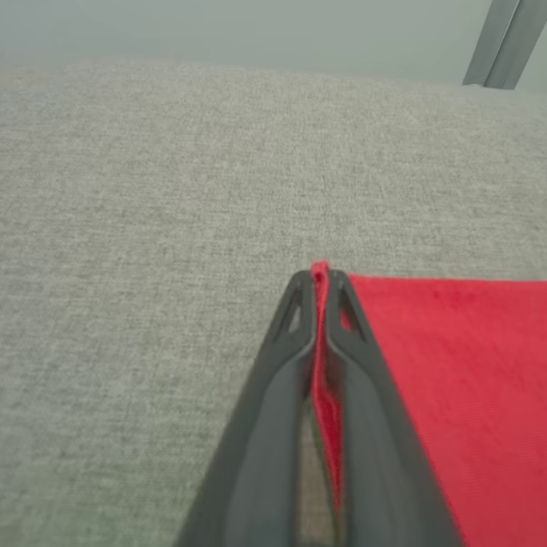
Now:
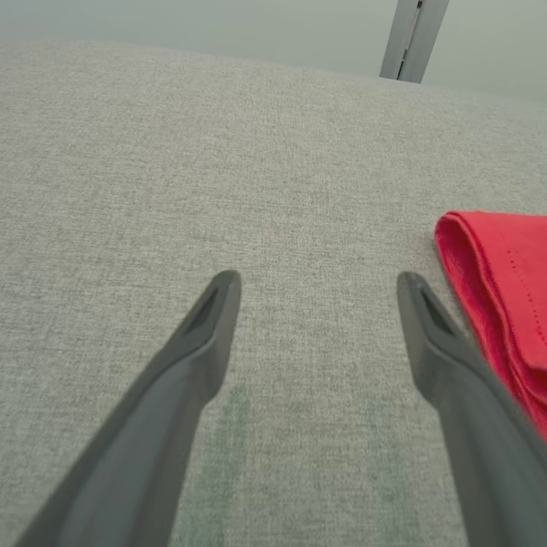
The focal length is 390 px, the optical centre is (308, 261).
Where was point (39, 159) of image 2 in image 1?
out of view
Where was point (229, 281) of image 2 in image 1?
moved
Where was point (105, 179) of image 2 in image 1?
[121, 491]
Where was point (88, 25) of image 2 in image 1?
[106, 21]
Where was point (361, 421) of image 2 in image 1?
out of view
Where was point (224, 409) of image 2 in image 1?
out of view
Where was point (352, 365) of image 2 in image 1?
out of view
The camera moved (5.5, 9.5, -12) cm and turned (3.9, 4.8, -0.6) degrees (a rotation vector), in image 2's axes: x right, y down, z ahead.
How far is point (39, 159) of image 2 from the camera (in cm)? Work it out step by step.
Match in image 1: out of view, so can't triangulate
Depth by eye ~ 19.8 cm
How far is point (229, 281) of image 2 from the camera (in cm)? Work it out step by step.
Match in image 1: it moved, so can't triangulate
Depth by eye ~ 9.6 cm
